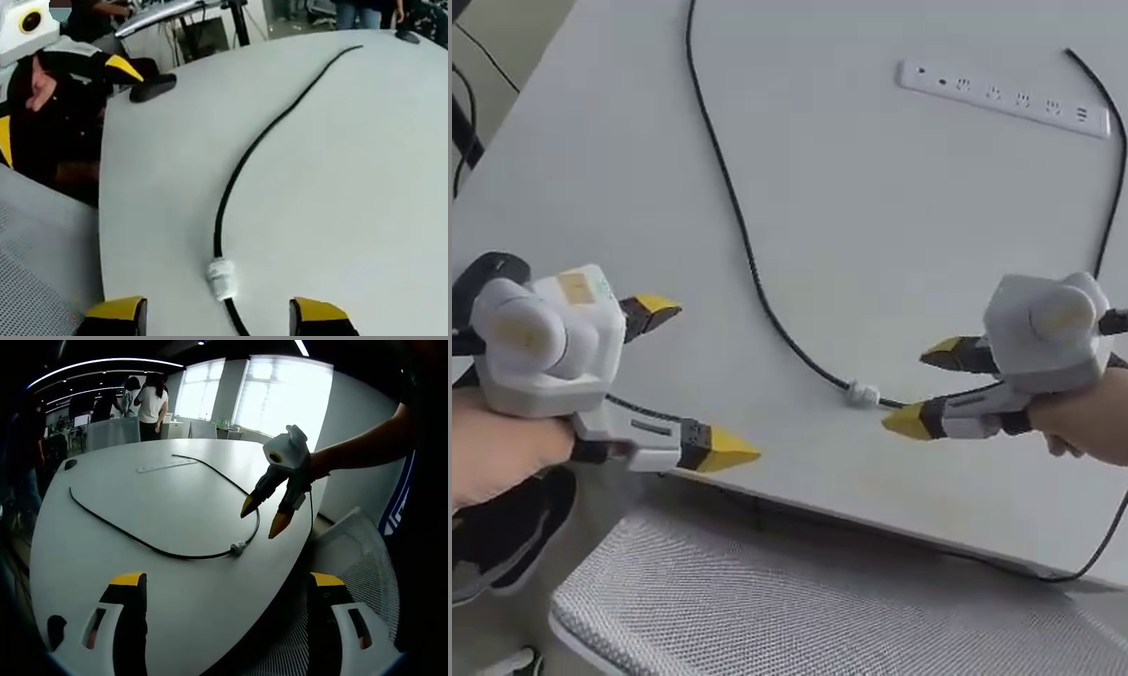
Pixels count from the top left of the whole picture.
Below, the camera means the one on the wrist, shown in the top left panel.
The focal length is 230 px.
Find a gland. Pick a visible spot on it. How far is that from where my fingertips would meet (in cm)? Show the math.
Where the fingertips would meet: pixel (215, 294), depth ≈ 12.5 cm
Gland: pixel (223, 277), depth ≈ 16.0 cm
Forward = object depth − fingertip depth = 16.0 − 12.5 = 3.5 cm
Right of the fingertips ≈ 0.7 cm
Down from the fingertips ≈ 0.3 cm
Straight-line distance = √(forward² + right² + down²) = √(3.5² + 0.7² + 0.3²) = 3.6 cm
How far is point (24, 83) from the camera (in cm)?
17.8
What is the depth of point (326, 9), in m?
1.567
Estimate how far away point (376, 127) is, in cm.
23.4
